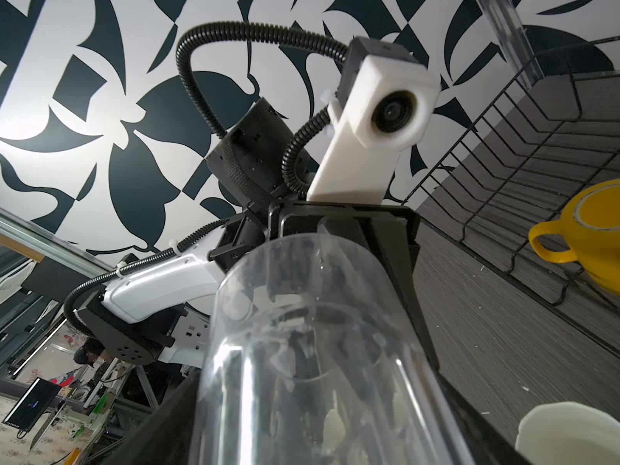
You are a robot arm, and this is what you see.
How far away from the viewer does the spot at (68, 102) sit? In cm, please.
51
How far into the scene is the spot at (476, 440), counting from the camera? In cm, please.
6
How far do you reckon the spot at (173, 282) is from the spot at (363, 91)? In cm, please.
30
Between the spot at (363, 91) and the spot at (173, 282), which is at greater depth?
spot at (173, 282)
need distance the spot at (476, 440) to the spot at (68, 102)
In cm, please.
73
Find the distance between the spot at (11, 25) and the camera. In cm, please.
46
i need the depth for the spot at (511, 16)
In cm, please.
54
Quick one: depth of the spot at (134, 231)? In cm, please.
63
